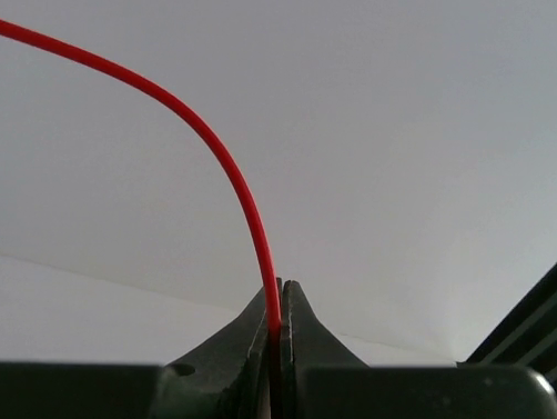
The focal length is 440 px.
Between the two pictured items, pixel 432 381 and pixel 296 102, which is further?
pixel 296 102

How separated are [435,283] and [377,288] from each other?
9.0cm

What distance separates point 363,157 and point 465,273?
26.3cm

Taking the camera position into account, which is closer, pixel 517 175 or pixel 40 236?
pixel 517 175

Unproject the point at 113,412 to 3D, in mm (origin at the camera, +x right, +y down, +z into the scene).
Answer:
(-14, 17, 35)

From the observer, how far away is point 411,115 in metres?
0.505

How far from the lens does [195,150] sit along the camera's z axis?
1.829 ft

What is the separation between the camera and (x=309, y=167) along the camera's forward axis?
1.831ft

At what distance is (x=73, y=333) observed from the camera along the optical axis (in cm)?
61.5

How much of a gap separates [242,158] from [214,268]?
8.10 inches

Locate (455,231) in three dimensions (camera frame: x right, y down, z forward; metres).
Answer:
(0.249, 0.031, 0.597)

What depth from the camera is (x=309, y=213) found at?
60.3cm

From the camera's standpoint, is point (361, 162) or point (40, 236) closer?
point (361, 162)

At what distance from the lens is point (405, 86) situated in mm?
487

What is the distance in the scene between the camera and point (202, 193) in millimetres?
597

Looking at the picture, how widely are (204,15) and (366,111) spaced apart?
204 mm

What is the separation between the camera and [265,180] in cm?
57.6

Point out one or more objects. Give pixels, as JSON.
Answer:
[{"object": "cable", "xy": [202, 129]}]
